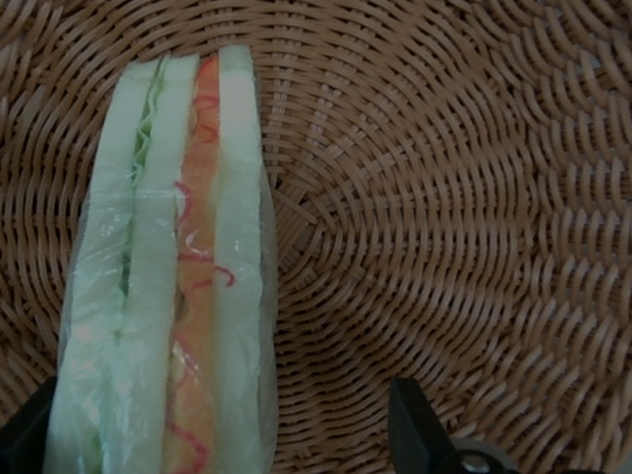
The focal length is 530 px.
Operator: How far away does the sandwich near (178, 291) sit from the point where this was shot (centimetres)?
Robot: The z-distance from the camera to the sandwich near (178, 291) is 13.2 centimetres.
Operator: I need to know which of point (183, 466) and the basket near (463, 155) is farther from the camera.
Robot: Looking at point (183, 466) and the basket near (463, 155), the one further back is the basket near (463, 155).
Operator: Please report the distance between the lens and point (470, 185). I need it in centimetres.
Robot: The range from the camera to point (470, 185) is 21.5 centimetres.
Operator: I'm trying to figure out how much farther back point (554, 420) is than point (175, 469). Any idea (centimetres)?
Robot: Point (554, 420) is farther from the camera than point (175, 469) by 9.3 centimetres.
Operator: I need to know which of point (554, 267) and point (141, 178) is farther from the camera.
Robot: Between point (141, 178) and point (554, 267), the one that lies farther from the camera is point (554, 267).
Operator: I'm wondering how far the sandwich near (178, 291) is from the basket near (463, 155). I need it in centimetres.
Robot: A string stretched from the basket near (463, 155) to the sandwich near (178, 291) would measure 13.1 centimetres.
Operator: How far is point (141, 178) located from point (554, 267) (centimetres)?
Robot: Between point (141, 178) and point (554, 267), the distance is 16.6 centimetres.
